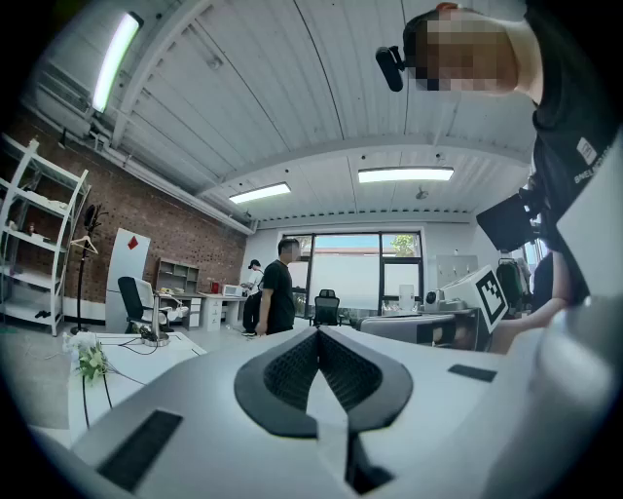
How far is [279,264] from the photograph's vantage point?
138.2 centimetres

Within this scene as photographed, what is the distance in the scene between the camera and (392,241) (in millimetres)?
3167

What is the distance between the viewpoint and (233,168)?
2049mm

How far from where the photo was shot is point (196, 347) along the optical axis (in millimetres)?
552

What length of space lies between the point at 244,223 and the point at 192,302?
2631mm

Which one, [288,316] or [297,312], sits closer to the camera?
[288,316]

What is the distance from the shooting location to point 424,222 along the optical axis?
282.9 centimetres

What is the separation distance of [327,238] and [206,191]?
2885 mm

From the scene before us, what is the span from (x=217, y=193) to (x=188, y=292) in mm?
2192

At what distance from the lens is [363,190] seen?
2409mm

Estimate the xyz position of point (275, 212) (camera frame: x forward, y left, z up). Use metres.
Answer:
(3.534, 0.943, 0.993)

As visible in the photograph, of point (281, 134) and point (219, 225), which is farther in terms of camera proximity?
point (219, 225)

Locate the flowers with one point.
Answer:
(92,361)

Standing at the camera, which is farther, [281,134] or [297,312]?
[297,312]

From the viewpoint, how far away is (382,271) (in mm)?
3062

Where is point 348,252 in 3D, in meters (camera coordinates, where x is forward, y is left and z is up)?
(3.439, -0.836, -0.004)

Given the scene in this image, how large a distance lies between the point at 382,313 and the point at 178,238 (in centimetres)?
449.9

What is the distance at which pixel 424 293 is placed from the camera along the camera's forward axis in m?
2.563
